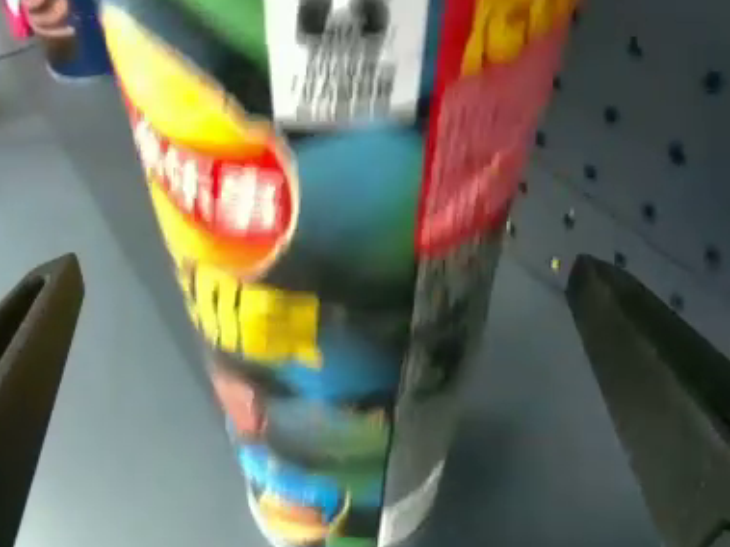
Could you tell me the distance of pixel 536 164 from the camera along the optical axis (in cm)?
27.1

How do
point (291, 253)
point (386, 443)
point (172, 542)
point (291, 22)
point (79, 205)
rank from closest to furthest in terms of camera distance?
point (291, 22) < point (291, 253) < point (386, 443) < point (172, 542) < point (79, 205)

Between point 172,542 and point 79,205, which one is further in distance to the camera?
point 79,205

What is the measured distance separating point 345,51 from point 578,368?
0.731 feet

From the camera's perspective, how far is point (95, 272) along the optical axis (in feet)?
0.958

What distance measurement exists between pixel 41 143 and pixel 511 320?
0.926ft

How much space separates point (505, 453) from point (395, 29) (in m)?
0.200

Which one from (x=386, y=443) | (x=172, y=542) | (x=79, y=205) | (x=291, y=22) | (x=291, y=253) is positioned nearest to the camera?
(x=291, y=22)

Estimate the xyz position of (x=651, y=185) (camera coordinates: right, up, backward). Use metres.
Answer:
(0.096, 0.029, -0.232)

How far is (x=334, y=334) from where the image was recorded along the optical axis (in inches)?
4.43

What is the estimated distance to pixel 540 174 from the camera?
27.2 centimetres

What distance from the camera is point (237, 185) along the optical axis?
0.290 ft

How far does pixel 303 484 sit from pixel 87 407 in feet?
0.419

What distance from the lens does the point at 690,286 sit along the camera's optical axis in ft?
0.769

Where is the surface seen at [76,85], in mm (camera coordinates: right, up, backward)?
(-188, 123, -397)

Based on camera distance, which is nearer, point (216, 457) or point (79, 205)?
point (216, 457)

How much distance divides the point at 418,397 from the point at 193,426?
13.7 centimetres

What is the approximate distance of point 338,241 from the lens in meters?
0.095

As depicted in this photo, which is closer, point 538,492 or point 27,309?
point 27,309

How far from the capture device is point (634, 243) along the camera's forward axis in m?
0.247

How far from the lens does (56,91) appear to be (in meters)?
0.392

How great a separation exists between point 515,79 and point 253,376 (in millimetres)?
76

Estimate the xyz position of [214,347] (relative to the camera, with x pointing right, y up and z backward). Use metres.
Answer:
(-0.031, -0.016, -0.129)
